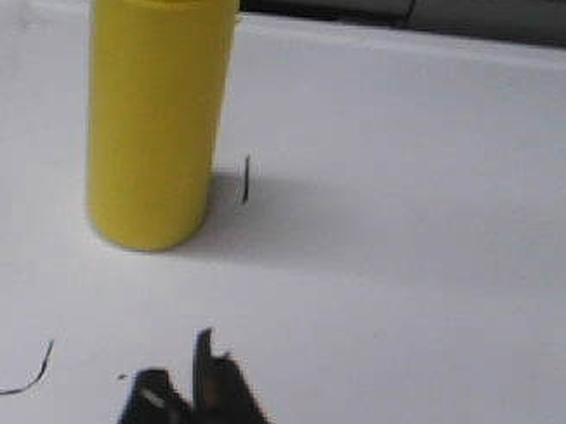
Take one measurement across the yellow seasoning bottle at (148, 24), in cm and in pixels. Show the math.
Real size ~ 5.7 cm
Edge pixels: (93, 18), (231, 35)
Size in the image = sqrt((231 - 93)**2 + (35 - 18)**2) = 139 px
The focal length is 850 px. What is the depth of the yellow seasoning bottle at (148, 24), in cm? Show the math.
Depth = focal length * real size / size in the image = 850 * 5.7 / 139 = 34.9 cm
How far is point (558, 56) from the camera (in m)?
0.591
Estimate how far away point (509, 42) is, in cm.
60.8
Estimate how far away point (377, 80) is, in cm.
55.5
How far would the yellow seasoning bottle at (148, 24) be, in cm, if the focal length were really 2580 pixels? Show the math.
Depth = focal length * real size / size in the image = 2580 * 5.7 / 139 = 105.8 cm
